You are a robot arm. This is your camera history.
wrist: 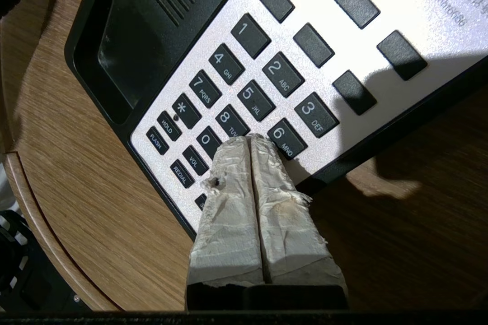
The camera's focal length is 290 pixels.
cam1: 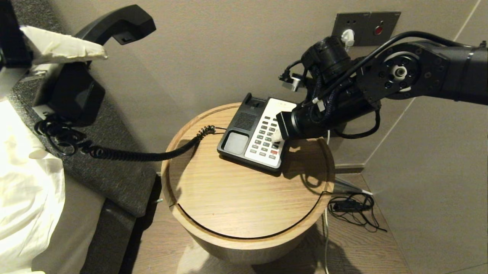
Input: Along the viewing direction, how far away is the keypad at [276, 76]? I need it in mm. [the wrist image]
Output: 107
